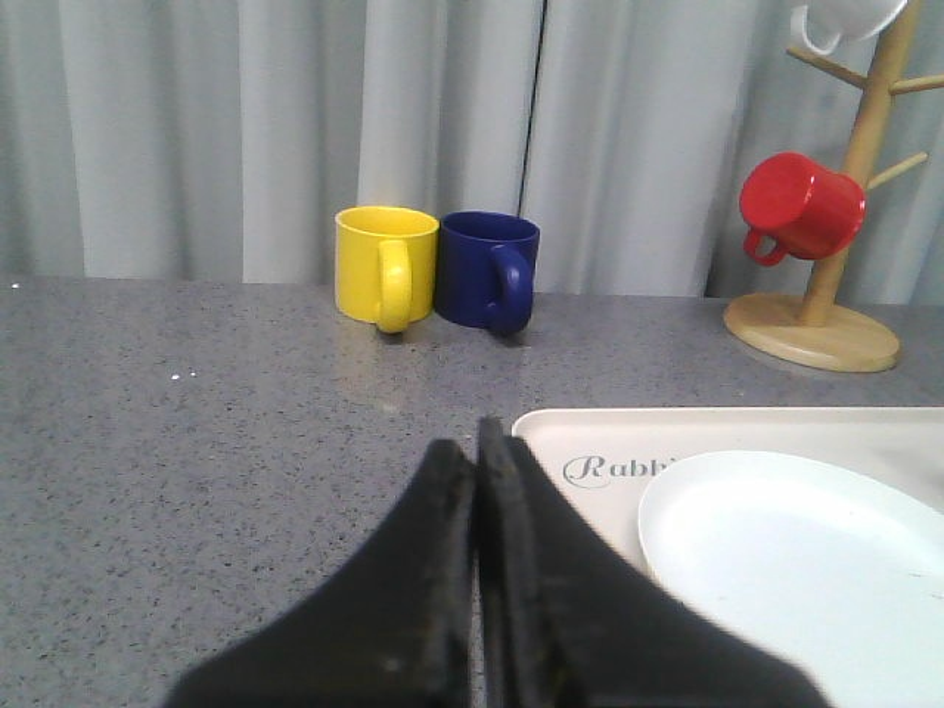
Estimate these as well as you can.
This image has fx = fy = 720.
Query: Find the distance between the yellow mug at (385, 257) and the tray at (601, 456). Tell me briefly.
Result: 23.2 cm or so.
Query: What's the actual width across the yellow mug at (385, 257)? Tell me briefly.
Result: Just about 8.4 cm.
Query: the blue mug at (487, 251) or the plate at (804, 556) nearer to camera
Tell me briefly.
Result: The plate.
